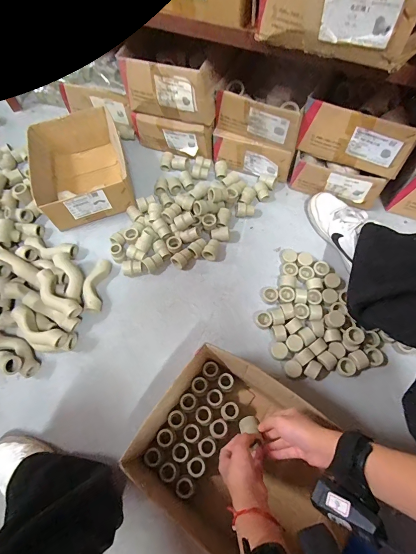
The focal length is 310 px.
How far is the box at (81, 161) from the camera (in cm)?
79.6
